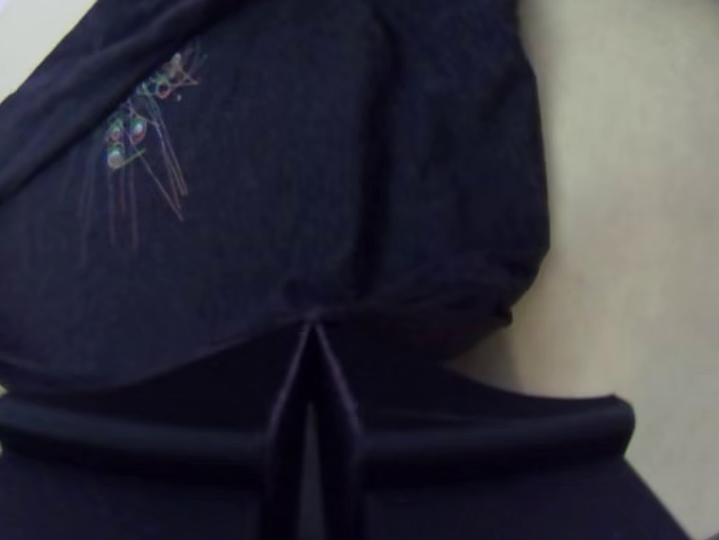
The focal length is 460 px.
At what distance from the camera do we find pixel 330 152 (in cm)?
20.0

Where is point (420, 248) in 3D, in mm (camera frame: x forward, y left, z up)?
(184, -24, 8)

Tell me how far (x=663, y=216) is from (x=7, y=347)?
1.841 feet

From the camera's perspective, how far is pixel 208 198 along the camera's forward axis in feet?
0.79

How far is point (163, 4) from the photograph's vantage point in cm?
23.3

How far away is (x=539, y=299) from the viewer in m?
0.17

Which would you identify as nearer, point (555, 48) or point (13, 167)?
point (555, 48)

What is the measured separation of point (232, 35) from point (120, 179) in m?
0.13

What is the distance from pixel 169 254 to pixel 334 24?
0.16 metres

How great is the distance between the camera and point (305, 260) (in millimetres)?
211

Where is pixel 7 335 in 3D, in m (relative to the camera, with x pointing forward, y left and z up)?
(0.389, 0.379, -0.086)

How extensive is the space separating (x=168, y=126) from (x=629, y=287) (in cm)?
26.2

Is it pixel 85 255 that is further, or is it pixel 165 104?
pixel 85 255

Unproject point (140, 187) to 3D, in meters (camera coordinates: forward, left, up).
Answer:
(0.269, 0.142, 0.051)

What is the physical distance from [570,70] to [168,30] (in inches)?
9.04

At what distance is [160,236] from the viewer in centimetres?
26.0

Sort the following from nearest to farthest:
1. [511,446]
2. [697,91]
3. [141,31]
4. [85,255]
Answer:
[511,446] → [697,91] → [141,31] → [85,255]

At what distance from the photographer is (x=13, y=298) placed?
0.38 m

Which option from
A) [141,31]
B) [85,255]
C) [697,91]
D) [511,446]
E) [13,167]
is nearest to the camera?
[511,446]

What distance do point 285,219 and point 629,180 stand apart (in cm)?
15.4

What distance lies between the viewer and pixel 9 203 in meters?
0.38

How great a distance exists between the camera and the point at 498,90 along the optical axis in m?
0.17

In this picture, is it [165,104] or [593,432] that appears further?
[165,104]
